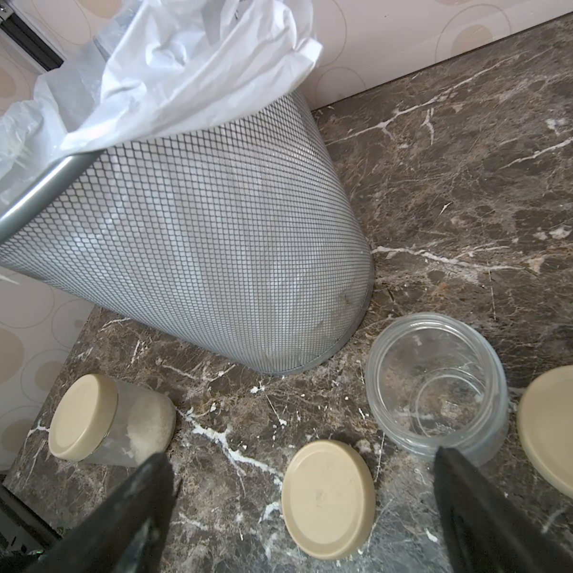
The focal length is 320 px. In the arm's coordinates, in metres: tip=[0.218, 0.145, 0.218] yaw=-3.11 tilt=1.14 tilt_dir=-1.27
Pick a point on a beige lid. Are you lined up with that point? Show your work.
Beige lid: pixel (83, 414)
Where the gripper would land, going straight down: (442, 501)
Gap right in the image ≈ -0.324 m
Gap up in the image ≈ 0.072 m
Image right, in the arm's axes = (cos(yaw), sin(yaw)) = (cos(-3.11), sin(-3.11)) = (-1.000, -0.032)
Image up, in the arm's axes = (-sin(yaw), cos(yaw)) = (0.032, -1.000)
Move = gap right × image right + gap up × image up = -0.324 × (-1.000, -0.032) + 0.072 × (0.032, -1.000) = (0.326, -0.062) m
Target = tip + move = (0.218, 0.145) + (0.326, -0.062) = (0.544, 0.083) m
Distance to move = √(0.326² + (-0.062)²) = 0.332 m
Lined up (within 0.02 m)? 0.332 ≥ 0.02, so no
